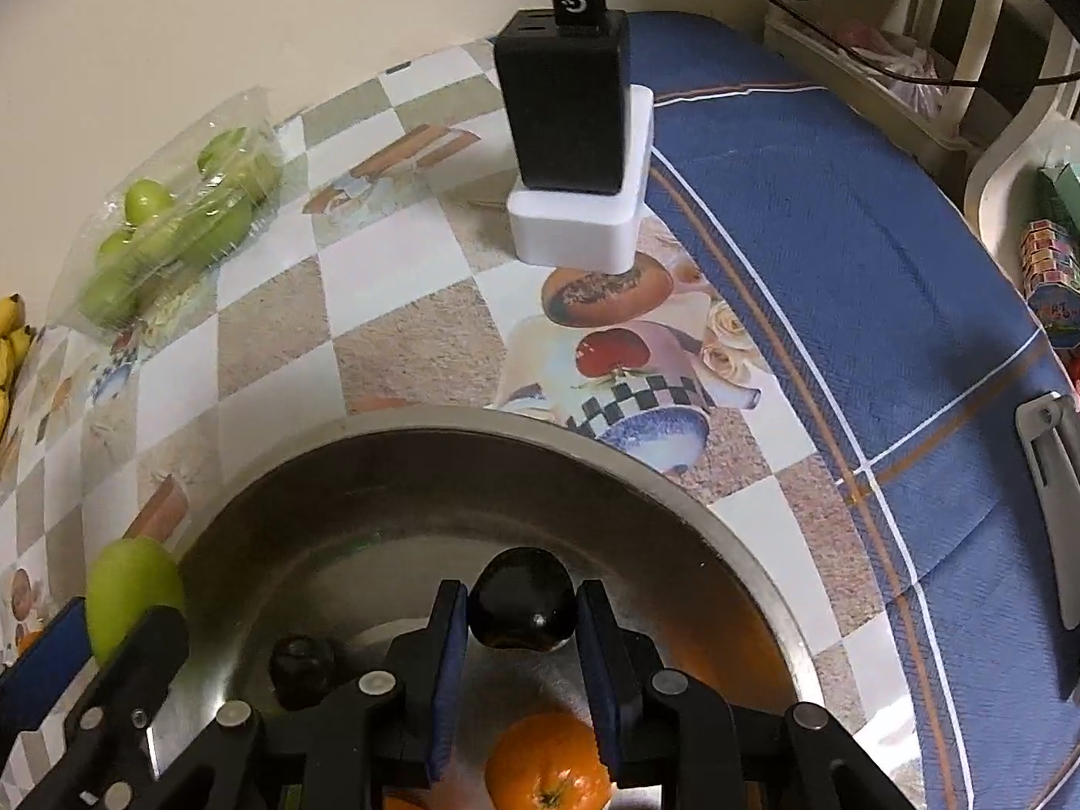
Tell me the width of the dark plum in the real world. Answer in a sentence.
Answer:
I'd estimate 2.7 cm.
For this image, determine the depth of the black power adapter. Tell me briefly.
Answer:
About 11.1 cm from the camera.
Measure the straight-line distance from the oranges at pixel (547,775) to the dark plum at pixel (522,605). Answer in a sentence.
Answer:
The distance is about 4.6 cm.
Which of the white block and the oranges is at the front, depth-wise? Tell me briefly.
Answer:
The oranges, I think.
